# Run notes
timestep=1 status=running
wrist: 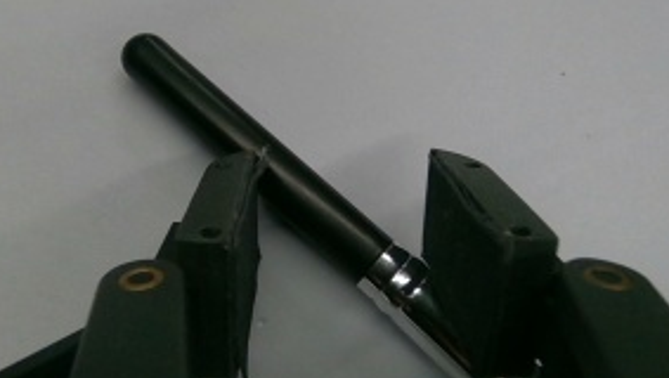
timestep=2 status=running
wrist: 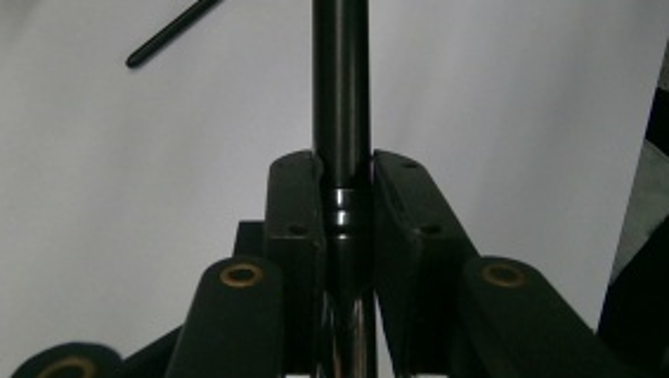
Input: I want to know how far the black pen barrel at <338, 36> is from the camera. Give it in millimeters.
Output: 88 millimeters
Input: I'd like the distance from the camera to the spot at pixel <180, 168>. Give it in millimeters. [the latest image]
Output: 214 millimeters
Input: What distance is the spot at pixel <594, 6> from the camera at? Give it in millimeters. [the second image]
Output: 249 millimeters
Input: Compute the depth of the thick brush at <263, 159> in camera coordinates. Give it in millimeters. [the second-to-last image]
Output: 94 millimeters
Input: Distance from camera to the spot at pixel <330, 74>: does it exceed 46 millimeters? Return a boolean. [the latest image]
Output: true
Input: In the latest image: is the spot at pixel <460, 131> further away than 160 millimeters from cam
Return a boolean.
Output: true
